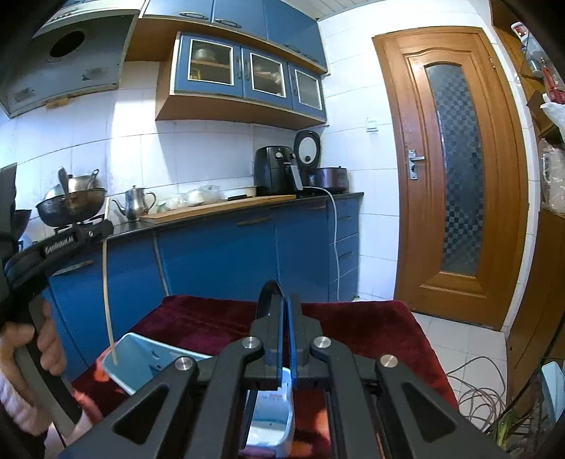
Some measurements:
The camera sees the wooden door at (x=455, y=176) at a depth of 88 centimeters.
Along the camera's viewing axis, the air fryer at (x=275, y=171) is 110 centimeters out.
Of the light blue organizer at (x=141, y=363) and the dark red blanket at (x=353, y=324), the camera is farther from the dark red blanket.
